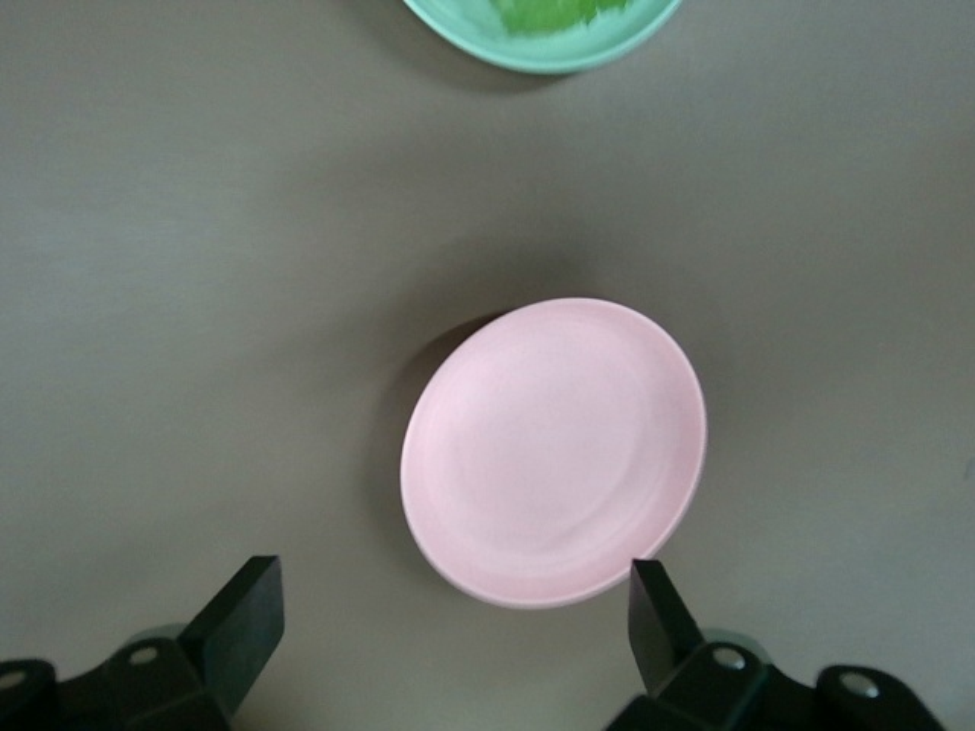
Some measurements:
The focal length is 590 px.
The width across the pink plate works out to 20.3 centimetres.
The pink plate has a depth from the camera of 38.9 centimetres.
